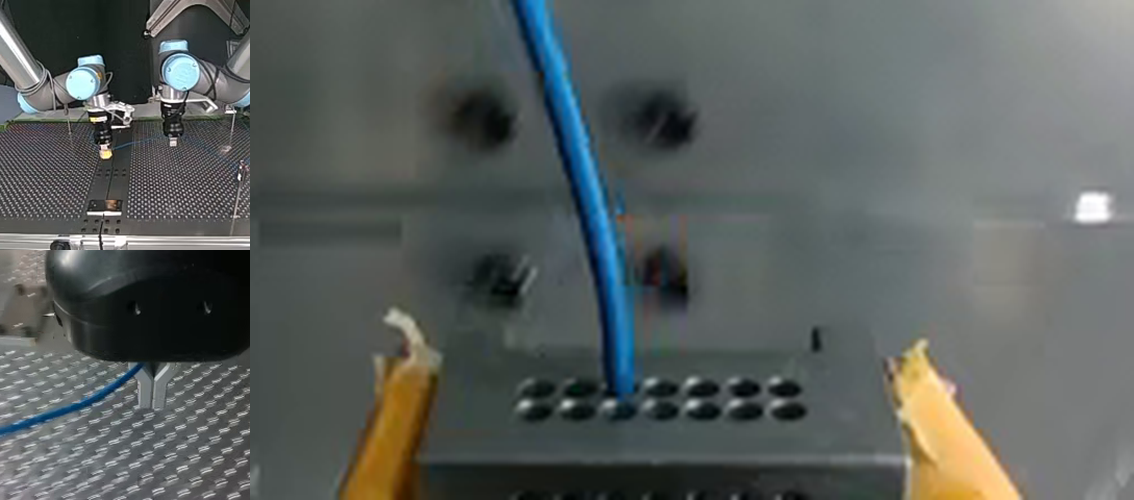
What is the distance between the camera and the connector located at (671, 453)? I'd say 11.2 cm.
Please report the distance between the lens and the spot at (355, 86). Maybe 22.4 cm.
Please tell me the depth of the spot at (1028, 95) as seen from the camera. Maybe 23.1 cm.
Estimate how far from the lens the spot at (364, 292) is. Depth: 23.7 cm.
